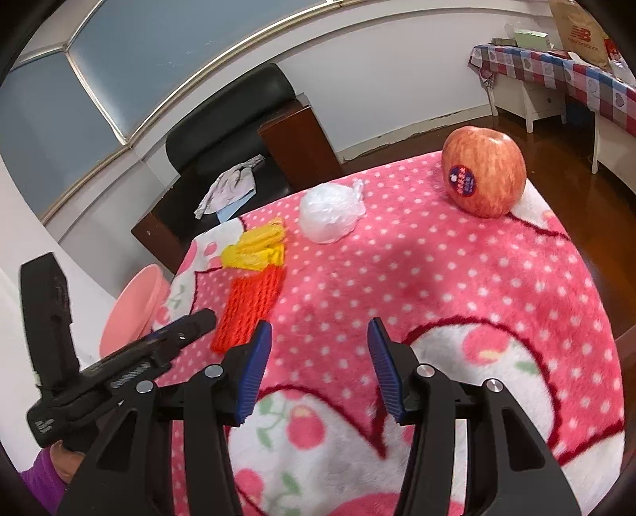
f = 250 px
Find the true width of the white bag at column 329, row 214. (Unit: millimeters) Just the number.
65
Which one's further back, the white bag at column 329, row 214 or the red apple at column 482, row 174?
white bag
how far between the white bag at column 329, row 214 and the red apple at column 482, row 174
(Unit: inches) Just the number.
5.4
